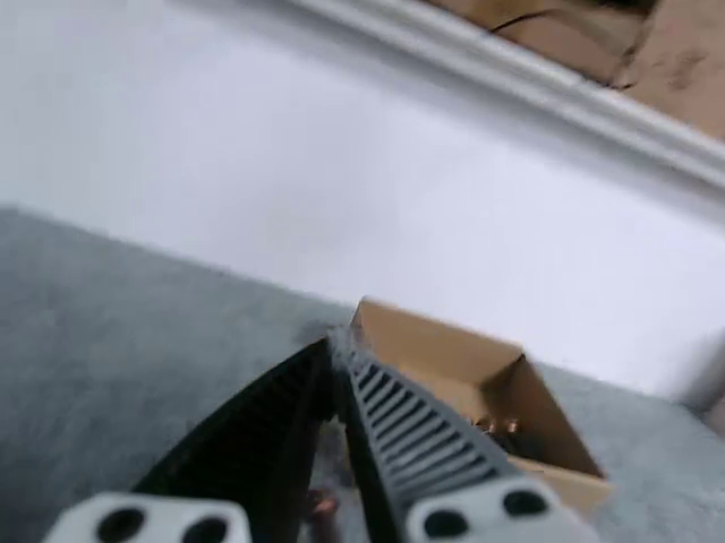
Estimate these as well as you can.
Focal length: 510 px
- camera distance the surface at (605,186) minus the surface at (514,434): 10 cm
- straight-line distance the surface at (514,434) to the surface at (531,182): 23 cm
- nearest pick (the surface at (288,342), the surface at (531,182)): The surface at (288,342)
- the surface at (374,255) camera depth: 48 cm
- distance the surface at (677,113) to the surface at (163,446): 52 cm
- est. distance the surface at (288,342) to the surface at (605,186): 33 cm
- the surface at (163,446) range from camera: 27 cm
